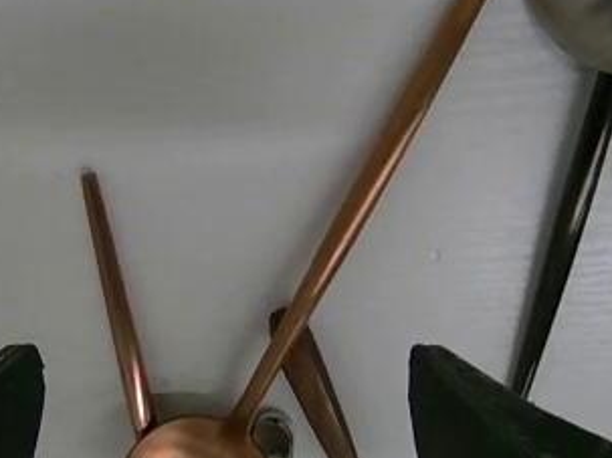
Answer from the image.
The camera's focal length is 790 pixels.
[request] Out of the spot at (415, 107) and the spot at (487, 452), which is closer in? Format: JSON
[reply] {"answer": "spot at (487, 452)"}
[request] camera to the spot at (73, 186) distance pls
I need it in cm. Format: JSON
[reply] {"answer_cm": 22.1}
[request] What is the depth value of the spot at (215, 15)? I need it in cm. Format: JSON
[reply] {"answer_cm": 20.2}
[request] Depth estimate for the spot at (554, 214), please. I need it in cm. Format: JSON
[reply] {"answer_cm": 21.4}
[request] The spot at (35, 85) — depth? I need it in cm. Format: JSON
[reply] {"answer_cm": 21.1}
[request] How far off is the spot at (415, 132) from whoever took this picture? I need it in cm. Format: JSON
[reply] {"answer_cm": 20.7}
